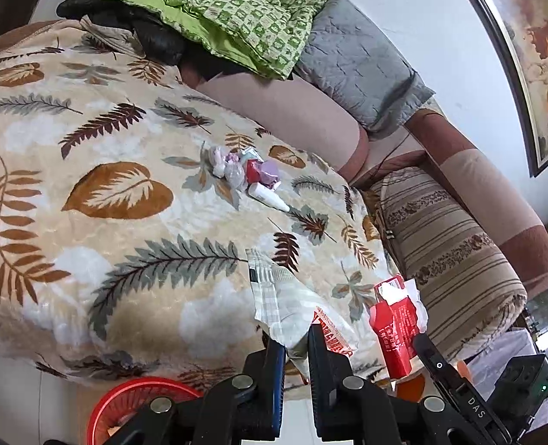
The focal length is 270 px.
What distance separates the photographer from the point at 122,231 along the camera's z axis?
27.2cm

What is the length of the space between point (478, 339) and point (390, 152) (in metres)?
0.81

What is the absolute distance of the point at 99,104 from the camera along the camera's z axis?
371 millimetres

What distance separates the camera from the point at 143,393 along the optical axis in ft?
0.92

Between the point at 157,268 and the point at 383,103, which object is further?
the point at 383,103

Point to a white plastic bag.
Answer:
(286, 304)

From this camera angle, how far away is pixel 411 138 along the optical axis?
1.02 meters

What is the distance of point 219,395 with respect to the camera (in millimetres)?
64

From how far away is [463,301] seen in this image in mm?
558

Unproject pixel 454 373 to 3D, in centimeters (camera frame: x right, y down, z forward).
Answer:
(15.8, 12.7, 16.2)

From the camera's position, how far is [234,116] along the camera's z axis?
730 millimetres

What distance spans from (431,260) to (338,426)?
802 mm

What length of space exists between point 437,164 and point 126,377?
116.2 centimetres

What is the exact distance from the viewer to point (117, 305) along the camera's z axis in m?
0.23

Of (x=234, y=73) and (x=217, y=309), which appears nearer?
(x=217, y=309)

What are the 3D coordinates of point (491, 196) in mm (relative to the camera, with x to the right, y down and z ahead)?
(724, -120, 668)

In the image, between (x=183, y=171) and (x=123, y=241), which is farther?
(x=183, y=171)

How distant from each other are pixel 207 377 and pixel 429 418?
13.87 inches
